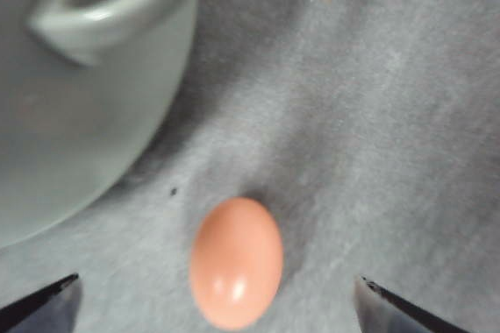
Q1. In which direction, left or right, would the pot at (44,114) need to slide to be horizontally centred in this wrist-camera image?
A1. right

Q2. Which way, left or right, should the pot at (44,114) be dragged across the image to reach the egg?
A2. right

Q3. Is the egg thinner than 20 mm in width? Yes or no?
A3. no

